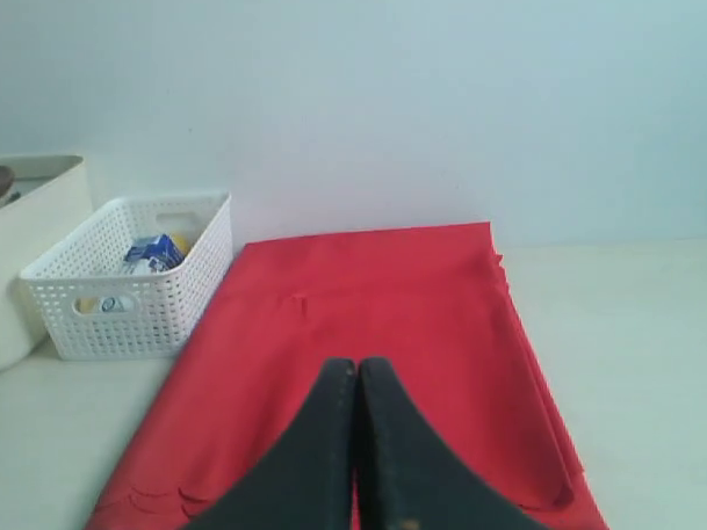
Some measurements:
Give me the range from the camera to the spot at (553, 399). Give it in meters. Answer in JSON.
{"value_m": 0.453}
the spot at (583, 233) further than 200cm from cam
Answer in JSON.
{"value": false}
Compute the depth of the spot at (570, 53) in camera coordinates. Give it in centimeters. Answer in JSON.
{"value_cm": 58.2}
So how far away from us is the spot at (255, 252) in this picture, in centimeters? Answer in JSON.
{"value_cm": 68.7}
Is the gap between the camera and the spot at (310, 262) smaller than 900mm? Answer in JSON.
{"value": true}
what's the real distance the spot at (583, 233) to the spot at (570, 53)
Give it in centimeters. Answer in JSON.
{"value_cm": 21.3}
